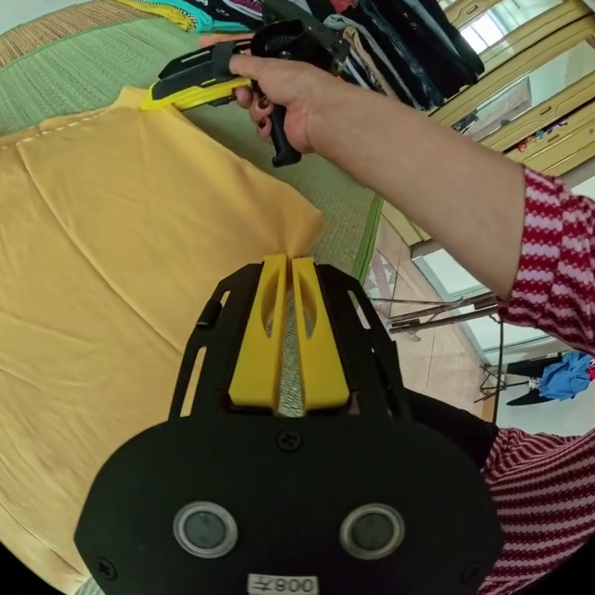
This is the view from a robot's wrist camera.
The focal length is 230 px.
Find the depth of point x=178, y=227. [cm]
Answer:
18.0
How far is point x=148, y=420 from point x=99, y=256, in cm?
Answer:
13.0
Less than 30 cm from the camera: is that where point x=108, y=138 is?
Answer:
Yes.
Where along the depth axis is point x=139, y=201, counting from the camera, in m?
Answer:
0.164
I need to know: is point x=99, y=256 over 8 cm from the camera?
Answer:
Yes.
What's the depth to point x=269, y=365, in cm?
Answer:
7.5
